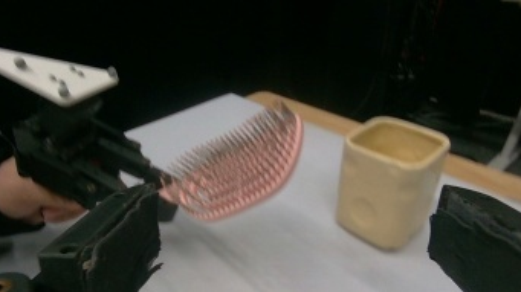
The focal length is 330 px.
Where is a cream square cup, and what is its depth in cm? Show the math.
Location: (379, 210)
Edges: (367, 240), (404, 121)
Size in the image = √((404 - 367)² + (240 - 121)²) = 125 px
Physical size ≈ 13.2 cm
Depth = focal length · physical size / size in the image = 330 · 13.2 / 125 = 34.8 cm
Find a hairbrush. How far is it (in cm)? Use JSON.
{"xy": [236, 170], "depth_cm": 24.8}
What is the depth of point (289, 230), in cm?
38.2
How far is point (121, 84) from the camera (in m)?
1.198
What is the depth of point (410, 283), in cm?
31.6
